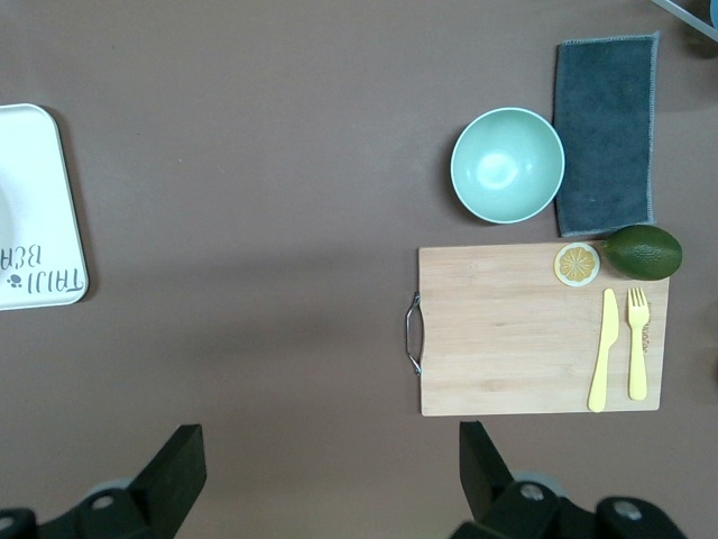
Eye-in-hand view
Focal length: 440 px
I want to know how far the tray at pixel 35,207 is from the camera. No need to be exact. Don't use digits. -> fifty-eight centimetres
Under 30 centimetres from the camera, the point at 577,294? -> no
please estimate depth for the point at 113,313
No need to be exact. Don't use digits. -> sixty centimetres
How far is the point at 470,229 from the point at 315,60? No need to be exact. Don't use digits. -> twenty-nine centimetres
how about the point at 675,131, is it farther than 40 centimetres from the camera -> yes
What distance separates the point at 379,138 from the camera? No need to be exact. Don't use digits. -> fifty-five centimetres
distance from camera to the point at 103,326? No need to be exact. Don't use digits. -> sixty-one centimetres
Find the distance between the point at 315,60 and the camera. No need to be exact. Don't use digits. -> fifty-four centimetres
